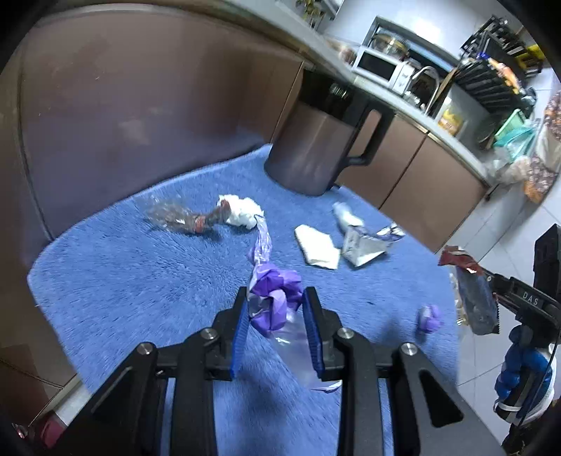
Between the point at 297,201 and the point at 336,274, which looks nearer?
the point at 336,274

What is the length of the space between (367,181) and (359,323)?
3.196 feet

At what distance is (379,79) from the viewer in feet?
3.544

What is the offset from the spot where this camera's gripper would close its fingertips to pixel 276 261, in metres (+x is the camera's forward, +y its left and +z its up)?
(0.142, 0.001, 0.002)

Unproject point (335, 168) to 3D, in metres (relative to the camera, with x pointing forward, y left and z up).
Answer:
(0.411, -0.118, 0.136)

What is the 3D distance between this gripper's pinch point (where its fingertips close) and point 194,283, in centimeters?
11.9

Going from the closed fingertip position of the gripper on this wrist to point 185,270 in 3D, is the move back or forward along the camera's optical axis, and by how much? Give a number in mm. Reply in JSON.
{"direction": "forward", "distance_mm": 85}

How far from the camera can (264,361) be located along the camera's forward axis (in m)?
0.177

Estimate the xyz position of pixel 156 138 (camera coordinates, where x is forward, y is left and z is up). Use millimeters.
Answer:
(249, 172, 138)

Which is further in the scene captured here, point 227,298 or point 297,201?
point 297,201

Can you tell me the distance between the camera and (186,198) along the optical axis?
29.6 cm

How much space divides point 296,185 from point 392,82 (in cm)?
136.5

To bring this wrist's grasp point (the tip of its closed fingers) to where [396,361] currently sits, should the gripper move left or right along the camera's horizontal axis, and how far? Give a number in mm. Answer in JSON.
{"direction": "right", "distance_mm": 45}

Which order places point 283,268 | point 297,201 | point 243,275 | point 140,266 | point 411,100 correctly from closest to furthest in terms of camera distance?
point 140,266
point 243,275
point 283,268
point 297,201
point 411,100

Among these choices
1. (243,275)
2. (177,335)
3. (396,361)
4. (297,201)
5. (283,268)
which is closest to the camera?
(396,361)

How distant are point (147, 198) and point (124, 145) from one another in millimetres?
87

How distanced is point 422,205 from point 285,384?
1128 millimetres

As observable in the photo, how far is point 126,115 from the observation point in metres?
0.182

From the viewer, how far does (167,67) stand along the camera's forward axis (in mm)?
180

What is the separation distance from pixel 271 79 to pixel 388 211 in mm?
952

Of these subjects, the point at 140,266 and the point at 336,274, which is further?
the point at 336,274

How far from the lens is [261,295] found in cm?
11.6

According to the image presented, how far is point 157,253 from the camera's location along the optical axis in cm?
21.6

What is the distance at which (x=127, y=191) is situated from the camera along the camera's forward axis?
0.837ft

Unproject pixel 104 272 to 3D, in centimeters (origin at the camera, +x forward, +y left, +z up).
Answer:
(17.0, 18.3, -3.8)

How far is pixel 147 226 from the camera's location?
0.765 ft

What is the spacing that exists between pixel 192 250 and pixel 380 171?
3.409 feet
